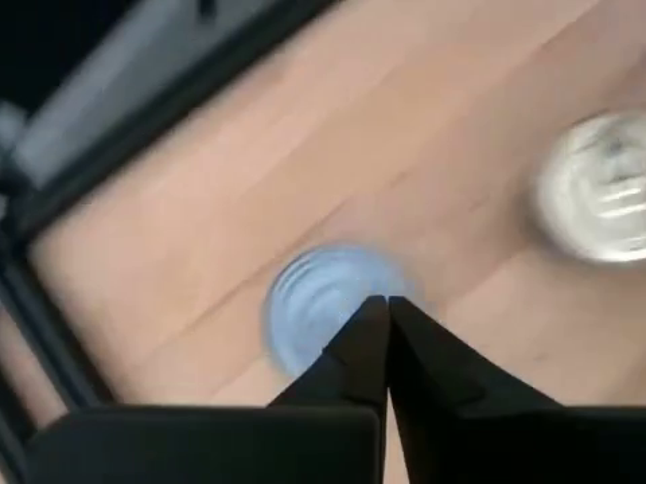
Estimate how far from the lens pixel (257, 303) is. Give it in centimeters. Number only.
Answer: 28.6
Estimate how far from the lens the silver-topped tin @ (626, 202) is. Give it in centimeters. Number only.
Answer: 21.9
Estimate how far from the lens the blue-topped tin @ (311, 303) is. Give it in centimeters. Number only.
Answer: 28.1
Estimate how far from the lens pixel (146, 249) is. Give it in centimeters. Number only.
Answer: 30.2
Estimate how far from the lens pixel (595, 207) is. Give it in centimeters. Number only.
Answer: 22.1
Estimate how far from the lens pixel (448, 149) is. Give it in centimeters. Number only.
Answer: 28.2
